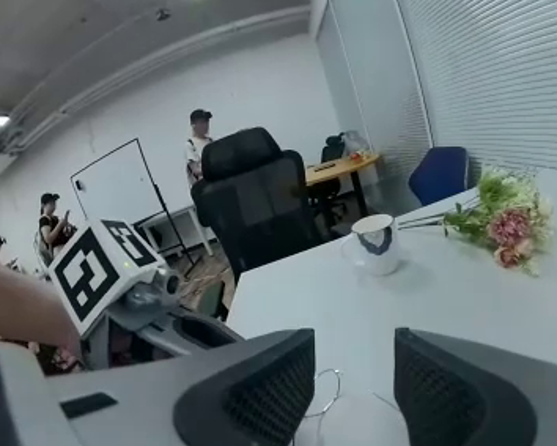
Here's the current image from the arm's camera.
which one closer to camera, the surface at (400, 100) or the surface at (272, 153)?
The surface at (272, 153) is nearer the lens.
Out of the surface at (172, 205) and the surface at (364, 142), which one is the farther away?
My answer is the surface at (172, 205).
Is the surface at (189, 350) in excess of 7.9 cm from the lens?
yes
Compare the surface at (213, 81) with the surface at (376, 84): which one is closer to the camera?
That would be the surface at (376, 84).
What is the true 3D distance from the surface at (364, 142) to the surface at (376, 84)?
The distance is about 87 cm.
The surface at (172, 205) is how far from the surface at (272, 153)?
I'd say 318 cm.
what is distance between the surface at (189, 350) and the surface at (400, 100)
Around 170 cm, point to point.
